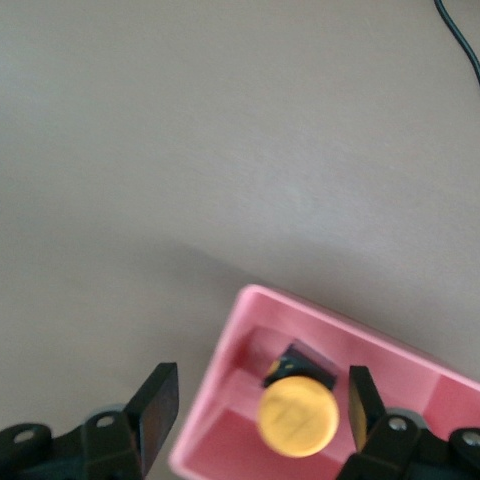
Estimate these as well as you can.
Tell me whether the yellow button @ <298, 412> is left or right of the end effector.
right
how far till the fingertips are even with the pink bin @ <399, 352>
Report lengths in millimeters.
32
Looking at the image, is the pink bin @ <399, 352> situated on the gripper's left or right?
right
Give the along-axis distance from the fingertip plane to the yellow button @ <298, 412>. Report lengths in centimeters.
2.0
